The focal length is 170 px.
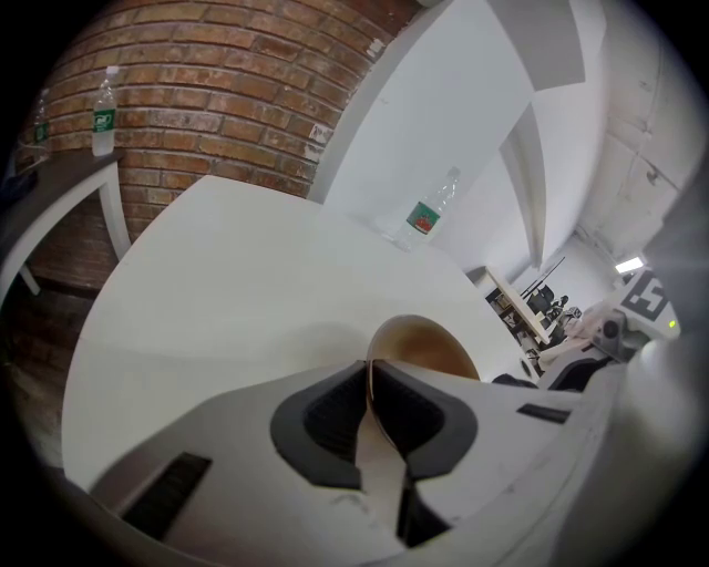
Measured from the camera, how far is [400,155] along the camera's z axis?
31.7cm

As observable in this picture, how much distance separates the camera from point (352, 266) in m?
0.241

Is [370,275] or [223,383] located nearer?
[223,383]

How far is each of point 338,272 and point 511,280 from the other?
8.433ft

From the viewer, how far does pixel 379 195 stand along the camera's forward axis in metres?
0.377

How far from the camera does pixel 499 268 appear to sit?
4.934ft

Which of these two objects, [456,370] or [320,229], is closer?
[456,370]

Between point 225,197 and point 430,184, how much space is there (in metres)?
0.459

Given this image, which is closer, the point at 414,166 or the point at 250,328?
the point at 250,328

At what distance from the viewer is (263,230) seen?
19.2cm

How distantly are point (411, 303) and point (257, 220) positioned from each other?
0.255 m

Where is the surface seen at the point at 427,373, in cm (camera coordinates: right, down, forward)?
(3.7, 5.3, 8.3)

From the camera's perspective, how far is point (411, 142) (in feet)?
0.979

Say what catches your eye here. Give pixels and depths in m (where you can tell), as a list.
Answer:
- brick wall (212, 90)
- bottle (427, 214): 0.334 m

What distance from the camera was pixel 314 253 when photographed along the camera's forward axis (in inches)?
8.52

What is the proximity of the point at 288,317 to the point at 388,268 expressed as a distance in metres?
0.200

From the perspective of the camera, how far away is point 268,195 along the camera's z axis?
26.3cm

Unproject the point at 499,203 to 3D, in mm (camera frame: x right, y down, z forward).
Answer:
(853, -482, 807)
